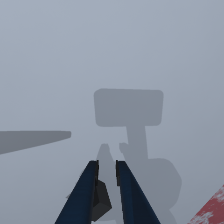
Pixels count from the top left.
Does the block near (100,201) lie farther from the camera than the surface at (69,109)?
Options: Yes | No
Yes
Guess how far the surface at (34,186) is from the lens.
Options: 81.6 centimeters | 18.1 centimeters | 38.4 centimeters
18.1 centimeters
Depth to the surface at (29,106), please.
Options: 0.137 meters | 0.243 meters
0.137 meters
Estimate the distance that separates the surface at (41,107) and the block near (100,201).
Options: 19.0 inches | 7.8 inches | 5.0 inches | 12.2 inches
5.0 inches
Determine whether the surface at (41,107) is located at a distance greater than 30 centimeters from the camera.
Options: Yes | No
No
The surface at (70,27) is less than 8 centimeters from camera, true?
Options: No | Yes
No
